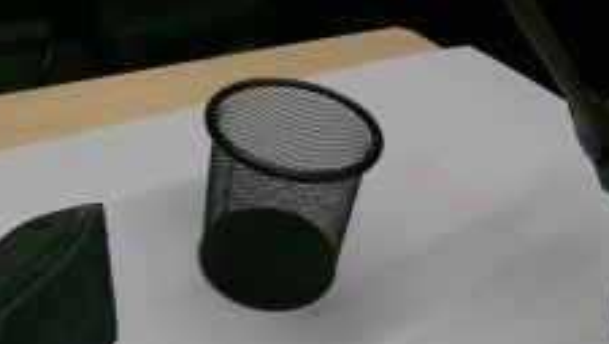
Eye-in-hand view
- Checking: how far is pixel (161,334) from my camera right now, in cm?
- 30.0 cm.
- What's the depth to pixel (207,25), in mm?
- 1136 mm.
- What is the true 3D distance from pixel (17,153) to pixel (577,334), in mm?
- 380 mm.
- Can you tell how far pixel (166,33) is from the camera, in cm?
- 107.9 cm.
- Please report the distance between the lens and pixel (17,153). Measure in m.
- 0.398 m.
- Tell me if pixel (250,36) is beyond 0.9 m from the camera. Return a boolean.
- True
